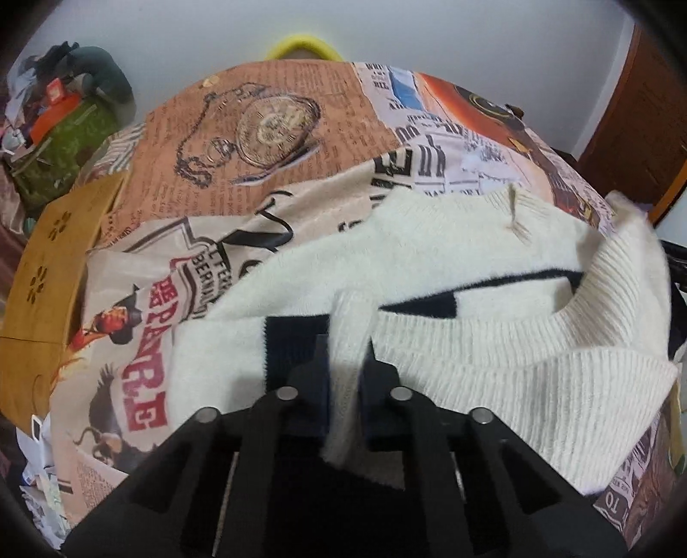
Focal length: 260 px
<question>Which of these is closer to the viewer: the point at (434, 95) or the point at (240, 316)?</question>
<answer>The point at (240, 316).</answer>
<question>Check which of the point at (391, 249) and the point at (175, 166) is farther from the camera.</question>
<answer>The point at (175, 166).</answer>
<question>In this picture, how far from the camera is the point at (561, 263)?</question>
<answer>About 15.2 cm.</answer>
